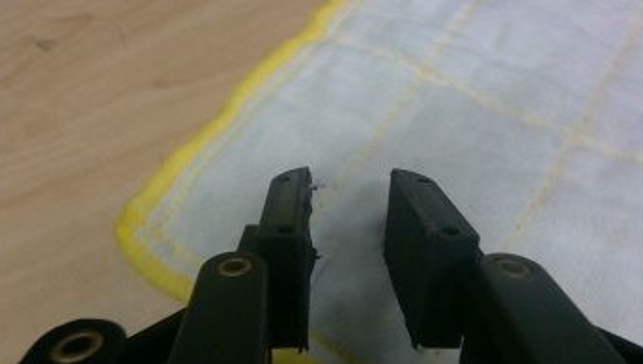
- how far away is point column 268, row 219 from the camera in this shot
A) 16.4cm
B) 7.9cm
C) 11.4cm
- B
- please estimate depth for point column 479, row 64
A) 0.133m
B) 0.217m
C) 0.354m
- A
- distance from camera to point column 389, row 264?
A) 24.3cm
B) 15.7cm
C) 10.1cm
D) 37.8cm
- C
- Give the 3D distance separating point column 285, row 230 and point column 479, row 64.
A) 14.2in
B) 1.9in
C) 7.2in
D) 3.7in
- D
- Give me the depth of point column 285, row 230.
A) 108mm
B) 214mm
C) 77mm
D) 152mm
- C
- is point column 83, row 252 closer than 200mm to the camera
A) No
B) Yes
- B
